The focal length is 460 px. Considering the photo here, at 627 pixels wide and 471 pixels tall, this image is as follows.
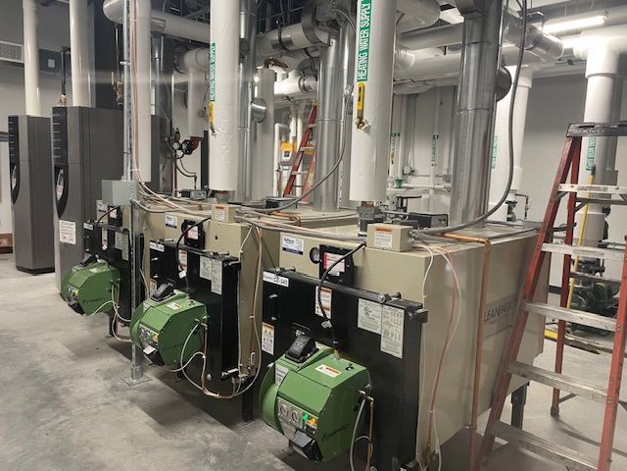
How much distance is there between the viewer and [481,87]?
2.11 meters

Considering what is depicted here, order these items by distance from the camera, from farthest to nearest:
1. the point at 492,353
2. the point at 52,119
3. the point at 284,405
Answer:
the point at 52,119 > the point at 492,353 > the point at 284,405

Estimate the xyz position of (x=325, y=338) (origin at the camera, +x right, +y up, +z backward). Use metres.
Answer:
(0.05, -0.38, -1.73)

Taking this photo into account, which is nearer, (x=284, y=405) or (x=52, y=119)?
(x=284, y=405)

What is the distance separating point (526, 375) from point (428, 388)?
55cm

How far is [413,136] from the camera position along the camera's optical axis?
6.43 metres

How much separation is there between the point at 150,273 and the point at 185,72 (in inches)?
122

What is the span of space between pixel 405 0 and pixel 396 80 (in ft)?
6.98

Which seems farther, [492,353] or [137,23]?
[137,23]

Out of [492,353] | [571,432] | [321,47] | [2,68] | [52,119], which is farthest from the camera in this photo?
[2,68]

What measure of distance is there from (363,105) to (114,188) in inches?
57.5

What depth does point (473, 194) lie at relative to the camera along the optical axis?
84.7 inches

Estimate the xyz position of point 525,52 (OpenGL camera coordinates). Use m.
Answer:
(1.55, 1.34, -3.38)

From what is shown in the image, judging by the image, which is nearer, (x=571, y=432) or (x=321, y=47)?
(x=571, y=432)

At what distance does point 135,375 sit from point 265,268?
1.10 meters

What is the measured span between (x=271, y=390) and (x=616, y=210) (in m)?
4.76

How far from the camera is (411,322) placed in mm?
1453

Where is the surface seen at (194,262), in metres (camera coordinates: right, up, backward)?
(-0.59, -0.13, -2.29)

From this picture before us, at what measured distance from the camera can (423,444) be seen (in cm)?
160

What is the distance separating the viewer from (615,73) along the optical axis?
3590mm

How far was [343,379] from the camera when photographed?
59.5 inches

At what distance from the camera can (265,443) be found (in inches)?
83.3

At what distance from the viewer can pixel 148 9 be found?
2.71m
